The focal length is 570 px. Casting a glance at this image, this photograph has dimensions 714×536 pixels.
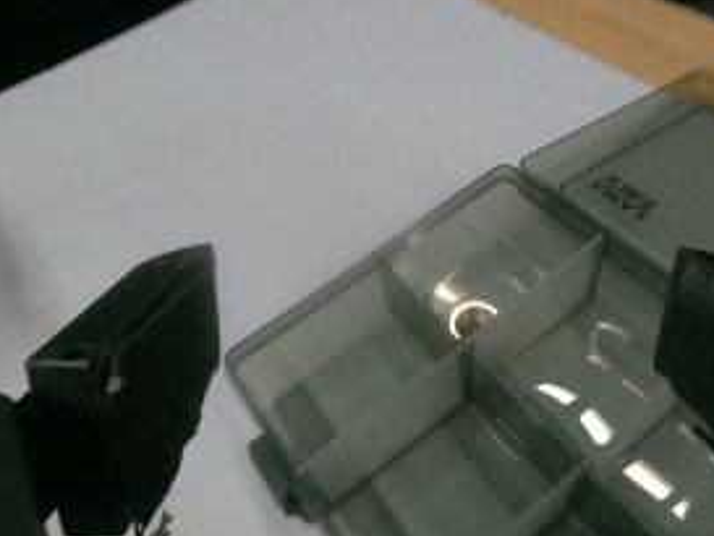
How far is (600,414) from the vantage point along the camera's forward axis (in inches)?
7.75

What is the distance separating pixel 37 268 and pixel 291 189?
136 millimetres

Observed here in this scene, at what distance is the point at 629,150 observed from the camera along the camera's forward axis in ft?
0.829

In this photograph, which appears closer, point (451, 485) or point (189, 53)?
point (451, 485)

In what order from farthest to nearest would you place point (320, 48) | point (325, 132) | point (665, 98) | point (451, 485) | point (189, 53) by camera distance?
point (189, 53) → point (320, 48) → point (325, 132) → point (665, 98) → point (451, 485)

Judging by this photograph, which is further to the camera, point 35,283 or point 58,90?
point 58,90

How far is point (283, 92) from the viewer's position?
0.344 metres

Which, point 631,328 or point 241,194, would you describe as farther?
point 241,194

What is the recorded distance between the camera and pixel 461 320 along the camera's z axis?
0.224 metres

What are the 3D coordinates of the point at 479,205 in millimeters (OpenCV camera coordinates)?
(49, -25, 222)

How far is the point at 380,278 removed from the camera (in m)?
0.214

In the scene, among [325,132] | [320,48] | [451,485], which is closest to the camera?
[451,485]

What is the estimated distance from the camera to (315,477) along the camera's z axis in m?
0.171

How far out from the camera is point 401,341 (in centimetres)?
22.8

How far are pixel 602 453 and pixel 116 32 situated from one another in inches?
18.32

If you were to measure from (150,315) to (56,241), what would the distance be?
0.266 meters

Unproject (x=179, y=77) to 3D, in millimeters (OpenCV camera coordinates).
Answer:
(-117, -126, 376)

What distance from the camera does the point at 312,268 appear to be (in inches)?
10.28

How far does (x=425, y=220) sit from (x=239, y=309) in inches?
3.76

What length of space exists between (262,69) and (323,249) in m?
0.160

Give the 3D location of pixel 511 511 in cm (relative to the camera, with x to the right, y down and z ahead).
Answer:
(5.1, 8.0, 18.6)

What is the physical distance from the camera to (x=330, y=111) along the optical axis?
12.76 inches

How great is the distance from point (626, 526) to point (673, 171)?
0.519 ft
